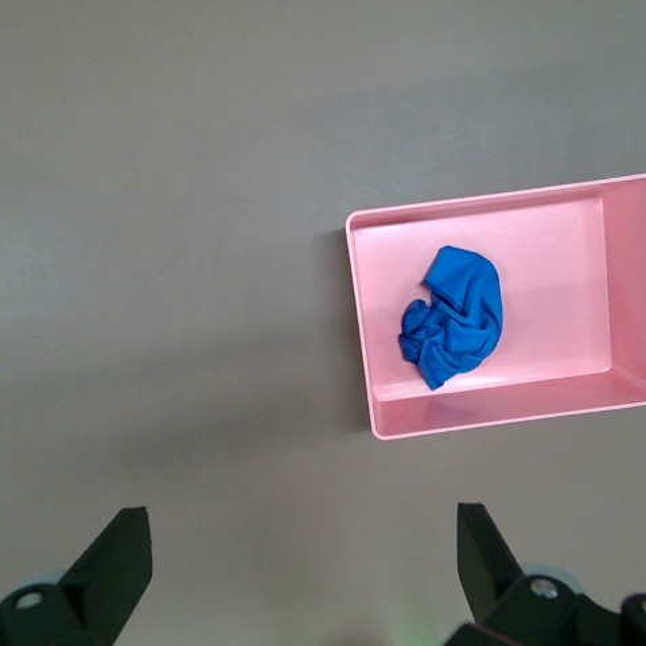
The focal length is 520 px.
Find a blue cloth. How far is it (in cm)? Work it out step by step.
Pixel: (447, 337)
Opposite edges: (424, 377), (488, 260)
Size in the image = √((488 − 424)² + (377 − 260)²) = 133 px
Physical size ≈ 15.8 cm
Distance from the camera = focal length × physical size ÷ size in the image = 520 × 15.8 ÷ 133 = 61.8 cm
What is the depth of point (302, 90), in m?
0.590
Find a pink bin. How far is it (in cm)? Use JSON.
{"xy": [575, 249], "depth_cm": 62.2}
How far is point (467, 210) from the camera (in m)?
0.608
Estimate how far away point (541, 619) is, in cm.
9.6
